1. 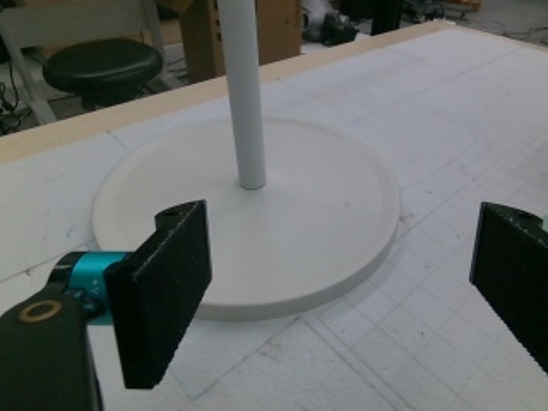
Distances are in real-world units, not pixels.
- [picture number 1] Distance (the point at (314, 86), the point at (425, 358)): 34.4 centimeters
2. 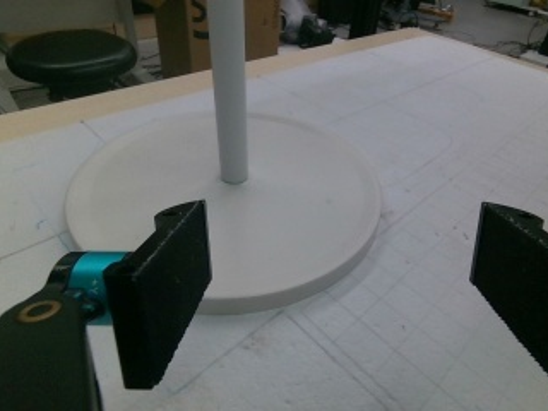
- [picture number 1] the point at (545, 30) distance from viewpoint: 263.7 centimeters
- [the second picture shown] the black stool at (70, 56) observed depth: 99.9 centimeters
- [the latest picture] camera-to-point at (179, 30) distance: 157.3 centimeters
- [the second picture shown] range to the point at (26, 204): 25.1 centimeters
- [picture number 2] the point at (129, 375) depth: 7.4 centimeters
